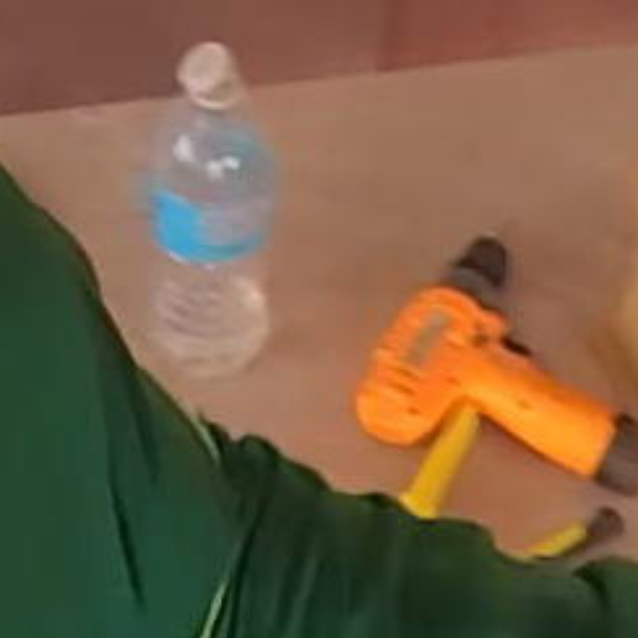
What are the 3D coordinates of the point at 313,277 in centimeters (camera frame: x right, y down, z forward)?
(-0.4, -3.1, 114.5)

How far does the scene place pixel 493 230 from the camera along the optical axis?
1.14 meters

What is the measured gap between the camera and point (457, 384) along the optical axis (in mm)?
1043

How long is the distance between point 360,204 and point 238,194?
0.855 ft

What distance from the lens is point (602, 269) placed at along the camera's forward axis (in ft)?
3.58

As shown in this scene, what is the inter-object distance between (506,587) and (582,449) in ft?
1.77

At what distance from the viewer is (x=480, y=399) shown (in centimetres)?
103.7

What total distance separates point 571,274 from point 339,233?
18.4 centimetres

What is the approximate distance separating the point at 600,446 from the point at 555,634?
55.2 cm

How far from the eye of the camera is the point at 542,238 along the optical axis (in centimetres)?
112.1

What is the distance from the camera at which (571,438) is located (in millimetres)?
999

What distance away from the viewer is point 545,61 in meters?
1.27

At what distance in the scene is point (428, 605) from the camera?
0.47 m

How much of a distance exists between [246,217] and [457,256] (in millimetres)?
221

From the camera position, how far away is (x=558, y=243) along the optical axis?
1.12 meters

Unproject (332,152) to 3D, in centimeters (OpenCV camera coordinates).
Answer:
(1.0, -13.4, 122.5)

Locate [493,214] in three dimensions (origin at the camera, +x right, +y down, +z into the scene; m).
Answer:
(0.132, -0.079, 1.154)

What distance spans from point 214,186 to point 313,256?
8.80 inches
